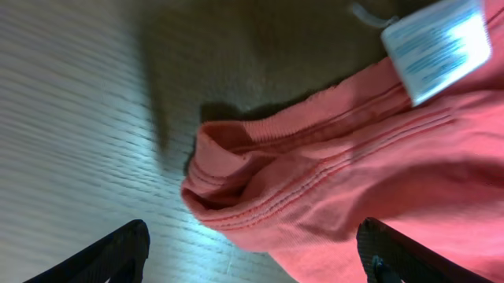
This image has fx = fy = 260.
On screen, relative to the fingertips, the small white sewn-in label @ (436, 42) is higher.
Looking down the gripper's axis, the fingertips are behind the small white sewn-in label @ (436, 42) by 3.6 centimetres.
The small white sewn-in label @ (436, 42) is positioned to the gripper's right.
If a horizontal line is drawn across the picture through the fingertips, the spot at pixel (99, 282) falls below it.
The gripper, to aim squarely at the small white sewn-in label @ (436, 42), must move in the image up.
